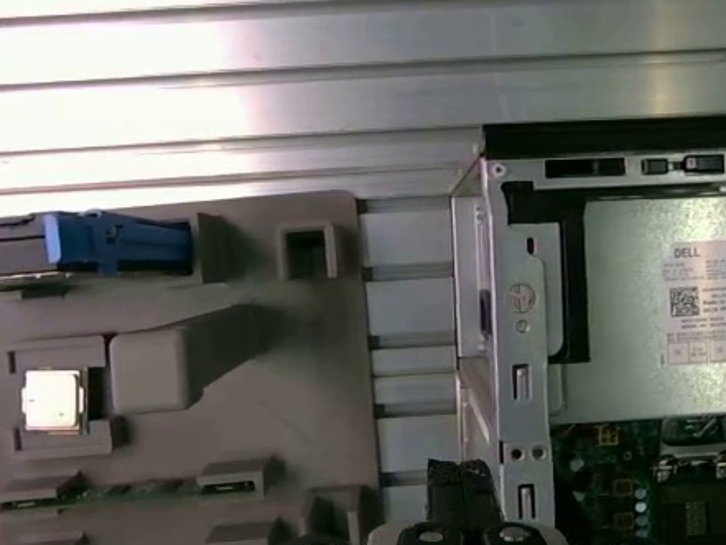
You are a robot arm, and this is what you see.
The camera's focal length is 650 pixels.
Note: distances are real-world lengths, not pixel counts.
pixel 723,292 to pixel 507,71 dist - 20.5 centimeters
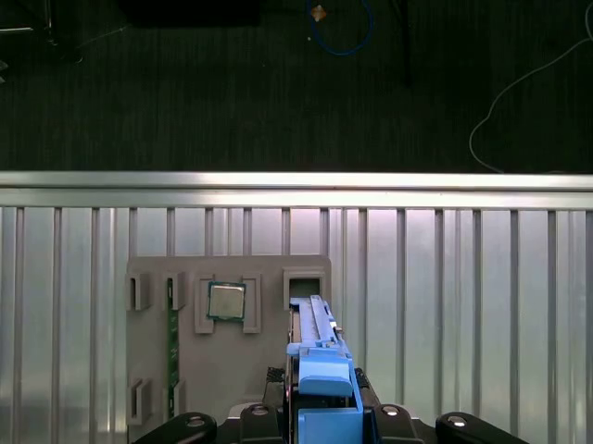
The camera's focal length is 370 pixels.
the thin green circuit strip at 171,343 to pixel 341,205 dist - 21.6 centimeters
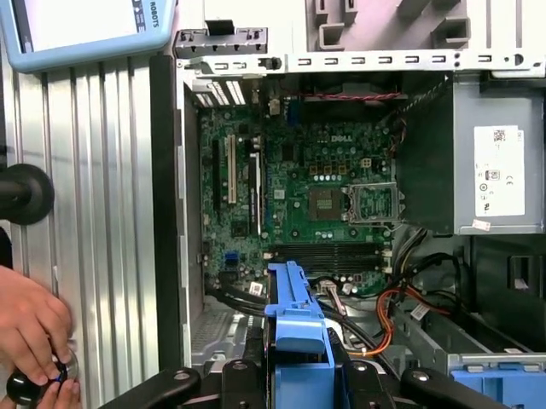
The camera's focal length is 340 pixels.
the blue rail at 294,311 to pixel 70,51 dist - 45.4 centimeters
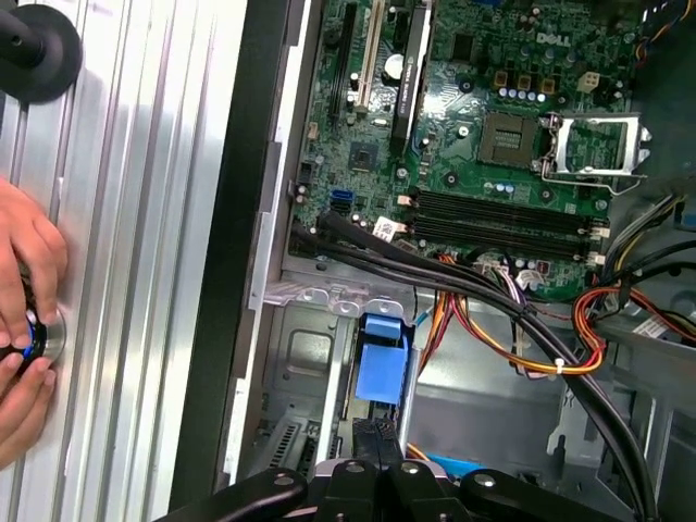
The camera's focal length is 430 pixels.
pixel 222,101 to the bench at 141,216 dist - 12.1 centimeters
